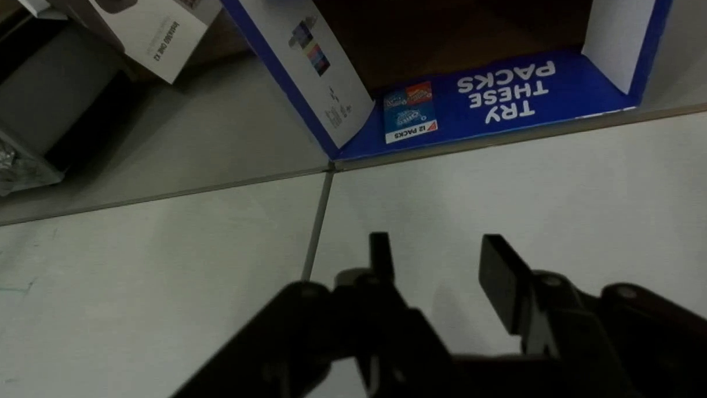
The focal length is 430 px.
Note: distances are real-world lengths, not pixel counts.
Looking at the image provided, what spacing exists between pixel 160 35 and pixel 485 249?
1.593ft

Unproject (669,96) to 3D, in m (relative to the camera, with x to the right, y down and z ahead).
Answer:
(0.229, -0.074, 0.306)

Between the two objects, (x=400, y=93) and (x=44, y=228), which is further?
(x=44, y=228)

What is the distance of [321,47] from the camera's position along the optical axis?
1.101 ft

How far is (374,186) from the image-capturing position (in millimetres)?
354

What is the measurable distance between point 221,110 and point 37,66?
7.91 inches

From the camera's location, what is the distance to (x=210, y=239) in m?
0.383

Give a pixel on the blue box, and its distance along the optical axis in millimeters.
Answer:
(448, 110), 366 millimeters

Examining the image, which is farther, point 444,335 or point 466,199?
point 466,199

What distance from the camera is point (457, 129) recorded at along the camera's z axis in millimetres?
351

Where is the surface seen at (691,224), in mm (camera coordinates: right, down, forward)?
(194, 15, 241)

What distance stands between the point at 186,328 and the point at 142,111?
1.344ft

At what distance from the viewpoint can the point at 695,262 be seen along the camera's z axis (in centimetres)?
22.8

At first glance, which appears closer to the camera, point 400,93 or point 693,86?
point 693,86

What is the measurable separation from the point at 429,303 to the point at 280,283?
0.115 metres

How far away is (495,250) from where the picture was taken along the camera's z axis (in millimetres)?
153

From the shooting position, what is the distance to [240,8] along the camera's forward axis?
0.942 ft

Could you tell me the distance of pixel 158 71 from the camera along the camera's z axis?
54.2 cm
